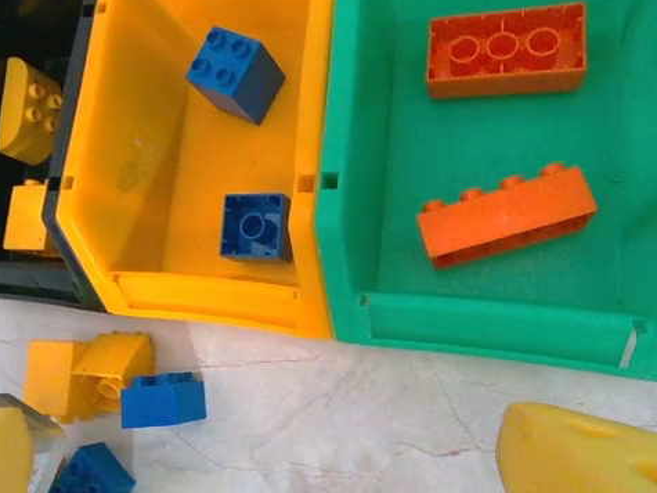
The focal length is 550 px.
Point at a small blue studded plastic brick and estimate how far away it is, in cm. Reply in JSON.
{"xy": [255, 219], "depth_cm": 26.8}
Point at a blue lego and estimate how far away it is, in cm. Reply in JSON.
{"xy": [234, 71], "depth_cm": 27.2}
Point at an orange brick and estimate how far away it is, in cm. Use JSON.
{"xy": [523, 213], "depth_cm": 21.1}
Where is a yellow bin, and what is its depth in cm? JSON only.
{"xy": [156, 157], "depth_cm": 29.8}
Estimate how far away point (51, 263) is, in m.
0.315
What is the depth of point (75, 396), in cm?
28.6
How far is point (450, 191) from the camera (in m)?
0.254
